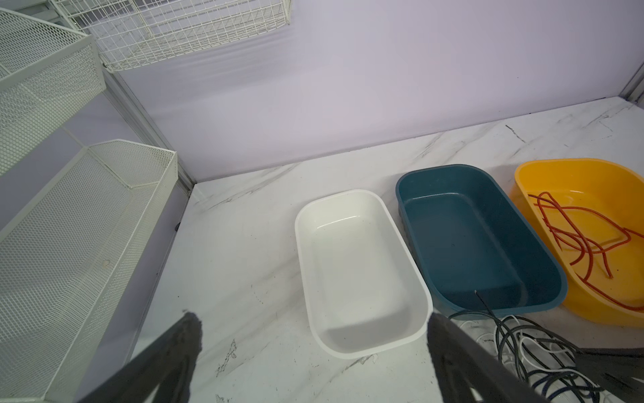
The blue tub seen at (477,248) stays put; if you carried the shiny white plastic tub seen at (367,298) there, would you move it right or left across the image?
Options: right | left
right
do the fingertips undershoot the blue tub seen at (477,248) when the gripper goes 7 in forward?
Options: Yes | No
Yes
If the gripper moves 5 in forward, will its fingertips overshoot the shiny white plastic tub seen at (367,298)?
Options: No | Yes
No
